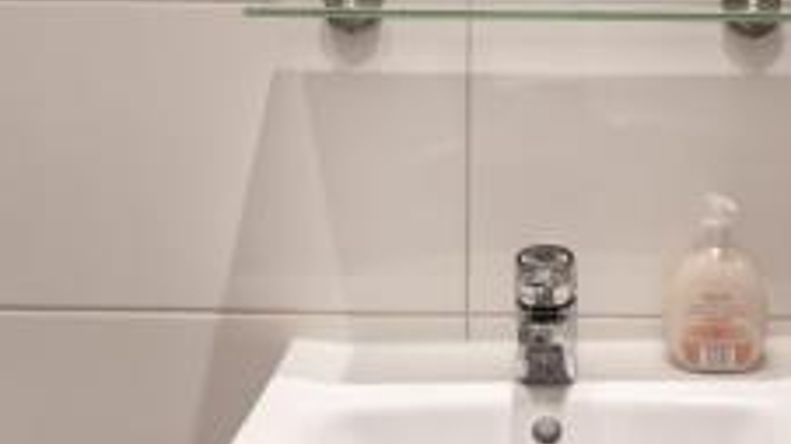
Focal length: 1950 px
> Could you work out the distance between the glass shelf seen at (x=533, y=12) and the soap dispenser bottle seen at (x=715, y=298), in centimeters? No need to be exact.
30cm
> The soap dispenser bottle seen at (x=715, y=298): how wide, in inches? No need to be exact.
3in
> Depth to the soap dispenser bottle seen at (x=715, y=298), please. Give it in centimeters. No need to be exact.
174cm
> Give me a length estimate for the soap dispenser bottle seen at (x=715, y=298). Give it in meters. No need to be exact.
0.16m
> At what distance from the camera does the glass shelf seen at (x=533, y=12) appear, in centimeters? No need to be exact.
174cm
